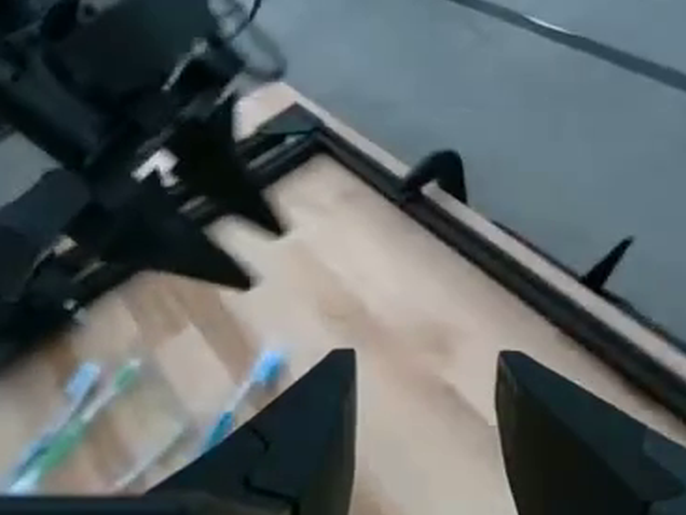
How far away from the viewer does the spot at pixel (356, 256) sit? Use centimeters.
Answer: Roughly 57.8 cm
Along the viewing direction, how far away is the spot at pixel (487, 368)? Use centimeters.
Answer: Roughly 46.9 cm
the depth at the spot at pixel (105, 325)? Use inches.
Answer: Roughly 23.5 in
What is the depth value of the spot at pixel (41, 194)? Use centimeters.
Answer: Roughly 24.6 cm
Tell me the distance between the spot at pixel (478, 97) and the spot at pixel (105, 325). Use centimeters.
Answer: Roughly 180.9 cm
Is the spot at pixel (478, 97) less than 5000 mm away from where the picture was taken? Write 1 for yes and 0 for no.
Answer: 1
